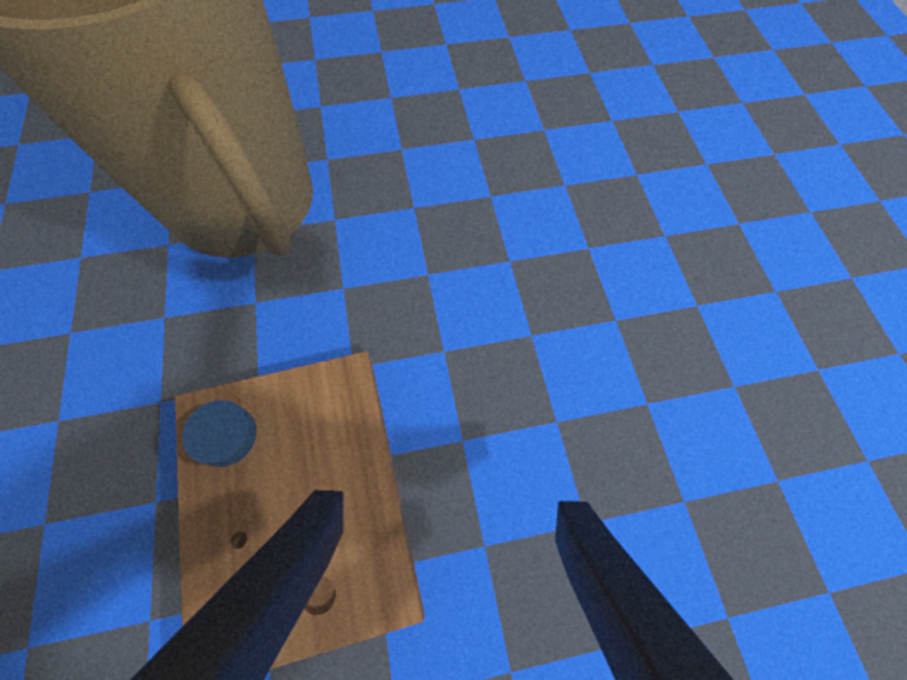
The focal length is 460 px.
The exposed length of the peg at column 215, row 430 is 0.4 inches.
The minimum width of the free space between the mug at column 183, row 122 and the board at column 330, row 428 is 1.9 inches.
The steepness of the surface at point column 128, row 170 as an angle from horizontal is 87°.
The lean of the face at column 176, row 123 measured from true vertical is 2°.
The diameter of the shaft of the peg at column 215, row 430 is 1.0 inches.
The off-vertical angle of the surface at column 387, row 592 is 90°.
